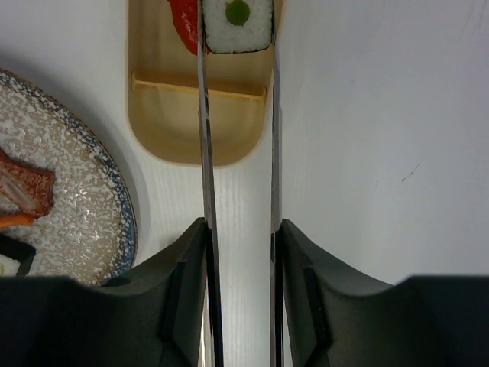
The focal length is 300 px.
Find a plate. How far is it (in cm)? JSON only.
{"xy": [85, 241], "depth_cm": 28.5}
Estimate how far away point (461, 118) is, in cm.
28.3
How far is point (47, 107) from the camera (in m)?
0.23
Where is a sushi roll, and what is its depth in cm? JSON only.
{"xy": [238, 24], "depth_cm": 16.7}
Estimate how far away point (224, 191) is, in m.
0.29
